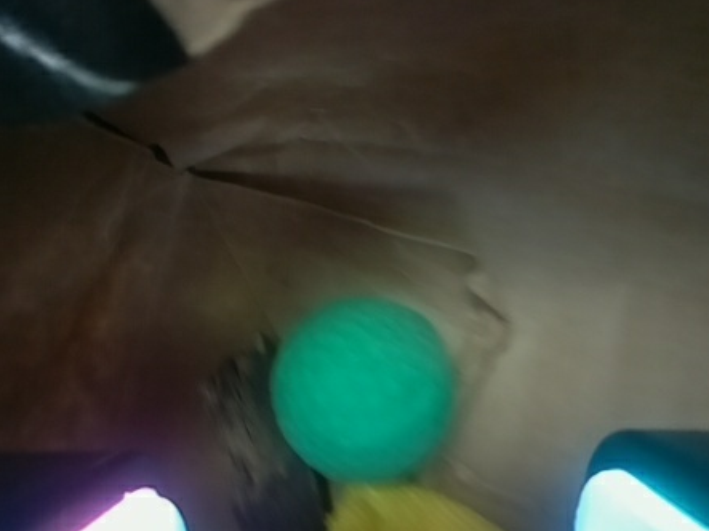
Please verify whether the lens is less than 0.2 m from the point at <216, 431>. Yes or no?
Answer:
Yes.
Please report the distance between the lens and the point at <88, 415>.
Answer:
14.5 cm from the camera.
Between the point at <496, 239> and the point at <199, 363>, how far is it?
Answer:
I'd say 8.7 cm.
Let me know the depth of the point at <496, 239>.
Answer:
13.6 cm.
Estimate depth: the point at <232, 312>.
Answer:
Roughly 14.5 cm.
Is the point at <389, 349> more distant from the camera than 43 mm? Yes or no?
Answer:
Yes.
